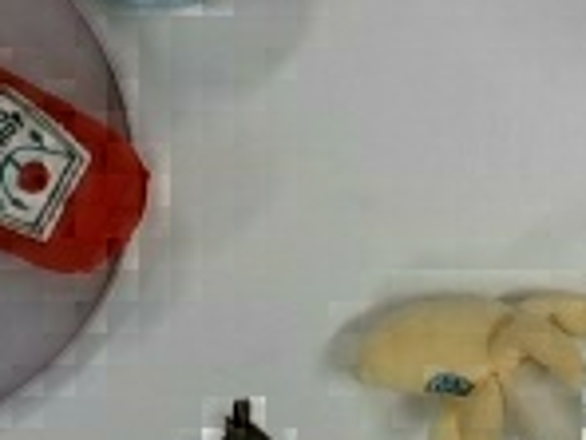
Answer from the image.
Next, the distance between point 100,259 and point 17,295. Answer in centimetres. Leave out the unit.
6.1
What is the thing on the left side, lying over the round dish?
It is a red bottle with a white label, which looks like ketchup.
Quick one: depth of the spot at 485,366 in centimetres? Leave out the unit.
56.8
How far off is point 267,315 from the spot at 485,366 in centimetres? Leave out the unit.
10.3
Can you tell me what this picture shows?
A blurry view of a white surface with a red bottle on a round greyish dish, a pale yellow branching object with a blue sticker, and a small dark tip at the bottom edge.
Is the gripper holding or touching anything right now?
No, nothing in view appears to be held or touched by a gripper.
